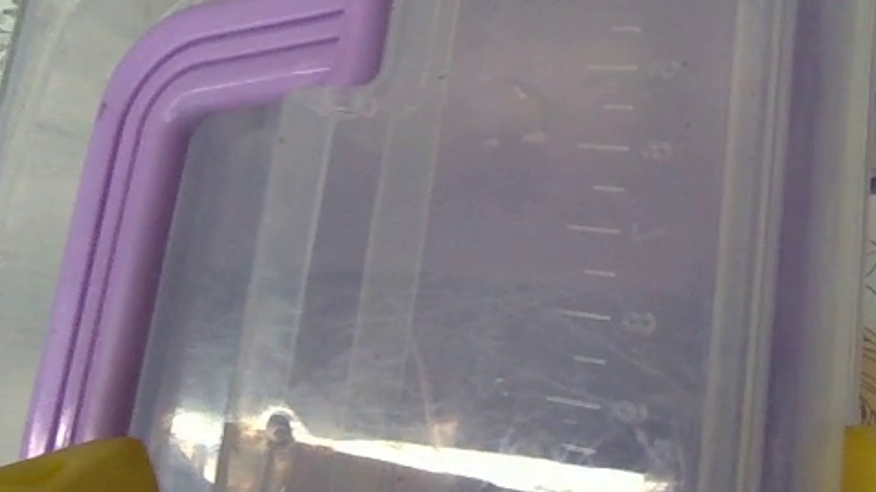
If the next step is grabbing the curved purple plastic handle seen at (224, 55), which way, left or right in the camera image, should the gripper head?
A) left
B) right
A
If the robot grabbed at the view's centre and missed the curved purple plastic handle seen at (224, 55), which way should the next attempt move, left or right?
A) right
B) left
B
